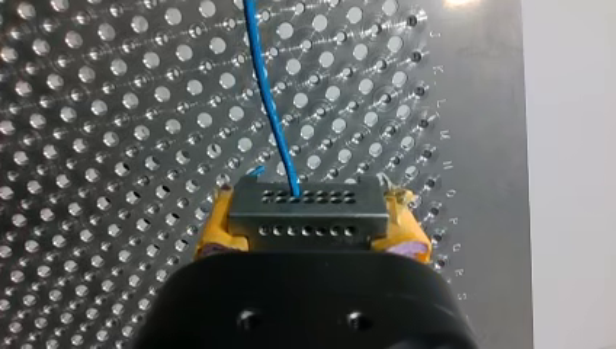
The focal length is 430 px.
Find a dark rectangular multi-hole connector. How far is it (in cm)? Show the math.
Pixel: (334, 218)
Edges: (230, 213), (387, 213)
Apparent size = 387 - 230 = 157 px
Physical size ≈ 4.5 cm
Depth = focal length × physical size / apparent size = 430 × 4.5 / 157 = 12.3 cm
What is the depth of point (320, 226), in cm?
12.6
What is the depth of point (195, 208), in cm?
28.9
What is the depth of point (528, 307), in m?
0.315
